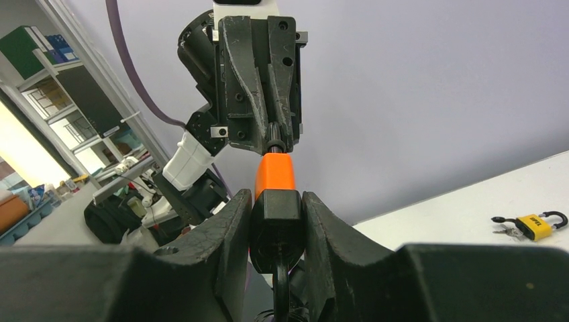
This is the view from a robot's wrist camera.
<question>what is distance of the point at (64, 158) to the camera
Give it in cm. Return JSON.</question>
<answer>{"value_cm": 245.6}</answer>
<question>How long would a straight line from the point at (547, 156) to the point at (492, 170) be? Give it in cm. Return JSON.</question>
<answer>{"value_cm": 13.5}</answer>
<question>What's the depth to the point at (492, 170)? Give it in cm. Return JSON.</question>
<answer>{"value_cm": 78.4}</answer>
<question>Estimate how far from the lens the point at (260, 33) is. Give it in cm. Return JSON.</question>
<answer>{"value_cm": 22.7}</answer>
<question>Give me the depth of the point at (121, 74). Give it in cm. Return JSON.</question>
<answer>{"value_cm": 69.9}</answer>
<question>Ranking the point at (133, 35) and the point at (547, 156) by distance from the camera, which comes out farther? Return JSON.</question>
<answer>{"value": "point at (547, 156)"}</answer>
